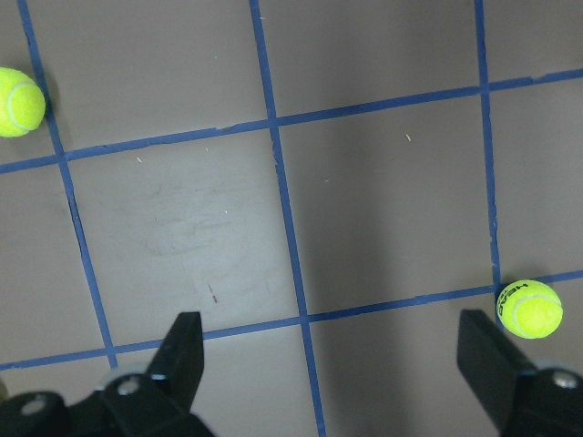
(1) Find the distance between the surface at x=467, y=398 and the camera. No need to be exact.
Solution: 557 mm
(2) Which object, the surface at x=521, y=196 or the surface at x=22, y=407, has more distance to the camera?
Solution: the surface at x=521, y=196
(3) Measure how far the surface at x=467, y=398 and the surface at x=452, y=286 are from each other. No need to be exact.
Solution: 158 mm
